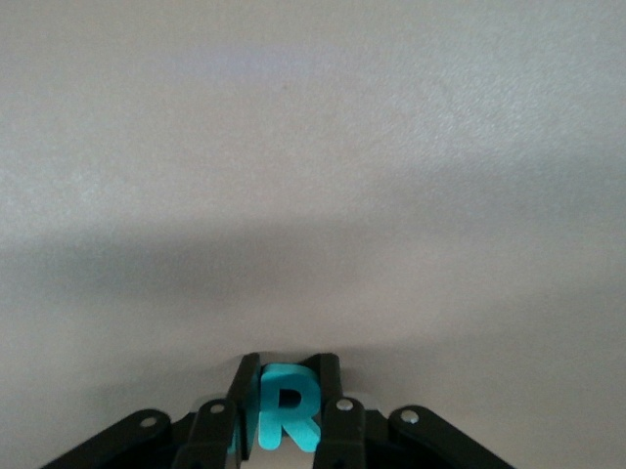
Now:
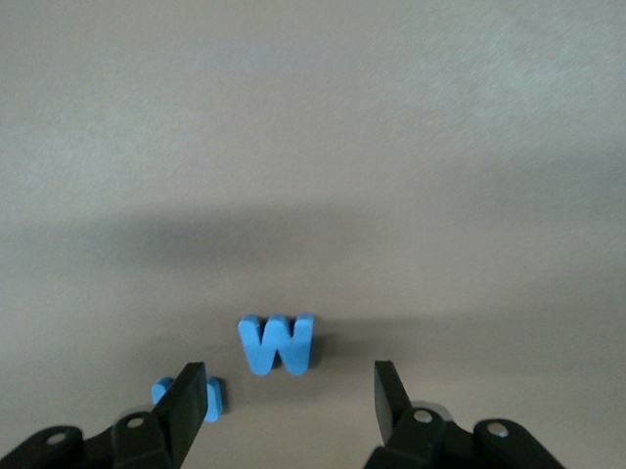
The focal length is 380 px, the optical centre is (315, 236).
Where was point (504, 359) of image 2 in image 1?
out of view
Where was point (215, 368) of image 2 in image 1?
out of view
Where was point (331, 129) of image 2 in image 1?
[189, 308]
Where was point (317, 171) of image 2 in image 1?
[177, 354]
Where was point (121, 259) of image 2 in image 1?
out of view
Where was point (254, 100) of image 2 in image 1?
[99, 278]
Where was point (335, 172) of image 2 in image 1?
[198, 354]
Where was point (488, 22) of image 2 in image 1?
[354, 194]
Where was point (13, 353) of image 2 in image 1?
out of view
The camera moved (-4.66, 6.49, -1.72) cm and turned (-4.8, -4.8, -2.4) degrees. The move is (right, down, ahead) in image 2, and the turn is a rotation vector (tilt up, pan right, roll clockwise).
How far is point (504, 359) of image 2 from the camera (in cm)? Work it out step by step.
Match in image 1: out of view, so can't triangulate
Depth ≈ 19.2 cm
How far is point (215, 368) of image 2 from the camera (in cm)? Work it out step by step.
Match in image 1: out of view, so can't triangulate
Depth ≈ 20.9 cm
